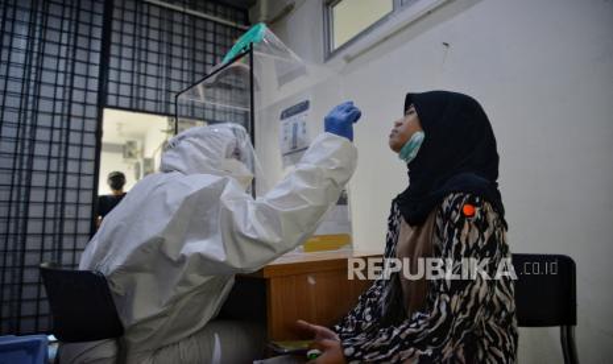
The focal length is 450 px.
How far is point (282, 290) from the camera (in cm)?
139.4
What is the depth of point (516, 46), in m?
1.778
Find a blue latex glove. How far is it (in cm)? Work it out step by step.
Position in the image: (342, 120)
Endpoints: (331, 132), (353, 106)
Span in pixels = √((353 - 331)² + (132 - 106)²) = 34 px
Actual span ≈ 11.0 cm
Distance from the camera = focal length × actual span / span in pixels = 450 × 11.0 / 34 = 145.6 cm
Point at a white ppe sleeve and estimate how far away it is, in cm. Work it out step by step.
Position in the image: (286, 206)
Endpoints: (226, 261), (353, 147)
Span in pixels = √((353 - 226)² + (261 - 147)²) = 171 px
Actual span ≈ 49.5 cm
Distance from the camera = focal length × actual span / span in pixels = 450 × 49.5 / 171 = 130.3 cm
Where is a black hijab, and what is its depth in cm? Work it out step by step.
Position in the image: (450, 154)
Endpoints: (421, 223), (459, 94)
Span in pixels = √((459 - 421)² + (223 - 94)²) = 134 px
Actual span ≈ 36.8 cm
Distance from the camera = focal length × actual span / span in pixels = 450 × 36.8 / 134 = 123.6 cm
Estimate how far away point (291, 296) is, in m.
1.413
